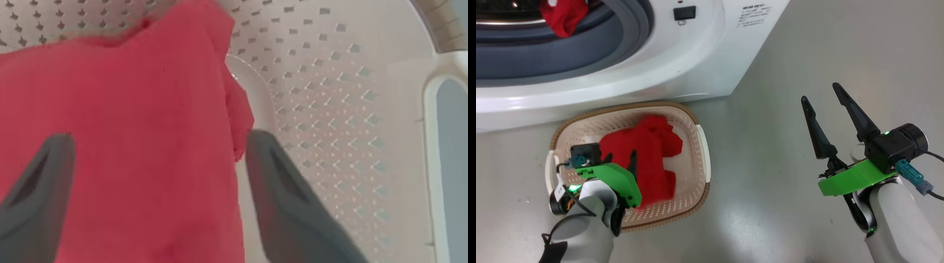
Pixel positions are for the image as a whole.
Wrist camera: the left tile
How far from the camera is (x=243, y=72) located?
0.864 ft

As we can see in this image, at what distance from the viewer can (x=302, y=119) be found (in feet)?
0.777

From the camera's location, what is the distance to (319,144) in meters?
0.230

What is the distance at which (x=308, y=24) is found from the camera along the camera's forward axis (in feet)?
0.706

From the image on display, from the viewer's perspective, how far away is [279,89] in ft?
0.806

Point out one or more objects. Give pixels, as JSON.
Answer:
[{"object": "garment", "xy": [125, 118]}]

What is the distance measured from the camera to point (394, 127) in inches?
7.67
